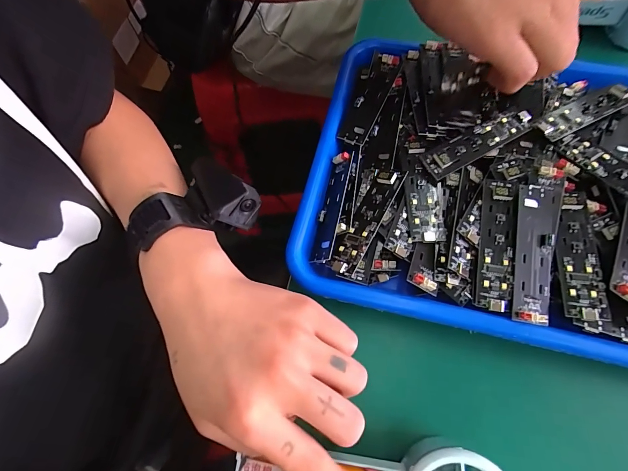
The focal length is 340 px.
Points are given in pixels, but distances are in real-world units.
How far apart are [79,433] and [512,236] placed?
376 millimetres

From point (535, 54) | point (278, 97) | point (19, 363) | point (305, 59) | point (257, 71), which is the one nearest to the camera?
point (535, 54)

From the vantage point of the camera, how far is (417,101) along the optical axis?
28.0 centimetres

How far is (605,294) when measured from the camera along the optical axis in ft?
0.685

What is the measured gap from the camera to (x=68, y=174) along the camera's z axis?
0.239m

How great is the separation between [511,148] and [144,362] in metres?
0.375

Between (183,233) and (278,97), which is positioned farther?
(278,97)

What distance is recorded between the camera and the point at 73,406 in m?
0.290

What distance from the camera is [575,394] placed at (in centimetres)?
23.5

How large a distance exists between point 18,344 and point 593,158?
434mm

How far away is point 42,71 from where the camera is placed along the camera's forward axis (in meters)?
0.221

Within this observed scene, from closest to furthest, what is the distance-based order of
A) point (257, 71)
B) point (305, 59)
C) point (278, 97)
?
point (305, 59) < point (257, 71) < point (278, 97)

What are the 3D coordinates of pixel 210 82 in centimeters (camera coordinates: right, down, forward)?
(-18.2, -26.7, 59.1)

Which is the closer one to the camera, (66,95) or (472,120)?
(66,95)

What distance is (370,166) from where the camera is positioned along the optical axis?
0.905 ft

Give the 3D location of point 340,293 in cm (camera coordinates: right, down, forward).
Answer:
(1.8, 4.0, 23.3)

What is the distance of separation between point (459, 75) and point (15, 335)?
0.371 m

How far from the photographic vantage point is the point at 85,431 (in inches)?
11.35

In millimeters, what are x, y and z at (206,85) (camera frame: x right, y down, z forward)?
(-192, -269, 602)

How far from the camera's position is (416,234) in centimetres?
23.9

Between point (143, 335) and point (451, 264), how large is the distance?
28.6cm

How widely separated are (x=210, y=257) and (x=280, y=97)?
48.6cm

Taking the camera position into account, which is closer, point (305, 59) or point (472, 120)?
point (472, 120)
